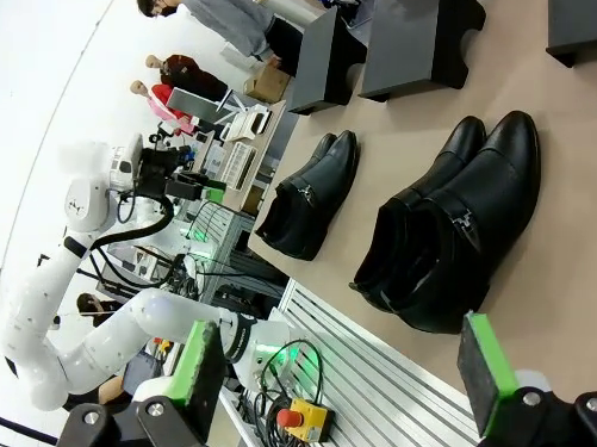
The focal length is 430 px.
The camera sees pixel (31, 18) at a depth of 383 centimeters.
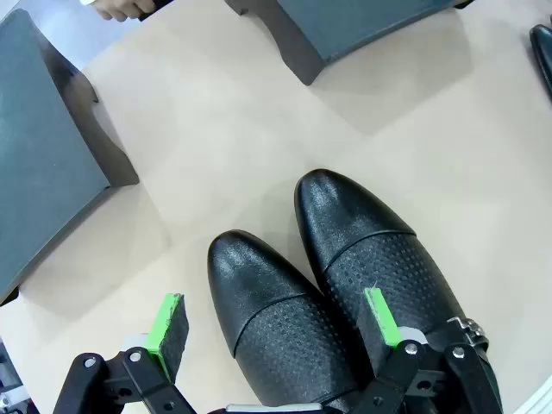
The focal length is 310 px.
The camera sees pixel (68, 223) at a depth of 21 centimeters.
